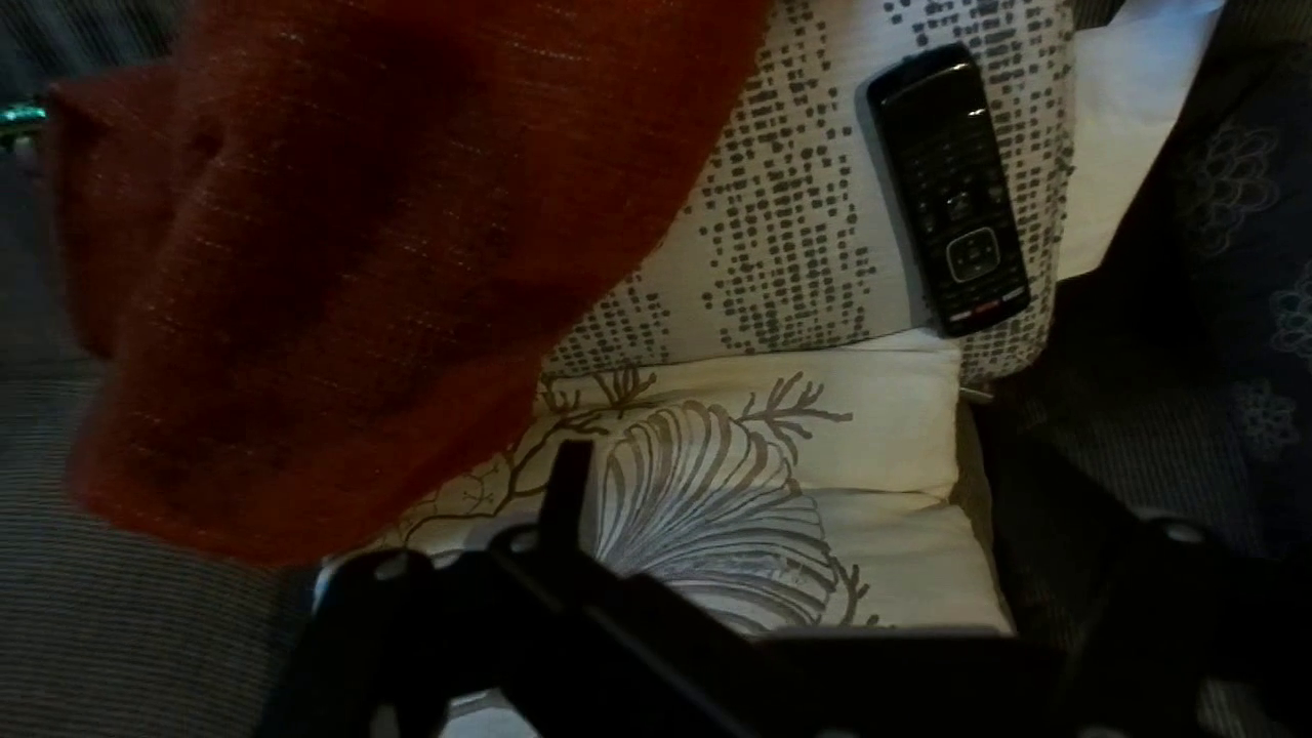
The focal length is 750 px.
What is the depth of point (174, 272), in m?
0.322
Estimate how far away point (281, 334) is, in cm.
33.9
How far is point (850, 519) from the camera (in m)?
0.430
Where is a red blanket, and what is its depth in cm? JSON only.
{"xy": [366, 191], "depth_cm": 33.0}
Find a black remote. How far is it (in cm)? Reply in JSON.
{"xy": [927, 100], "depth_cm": 36.7}
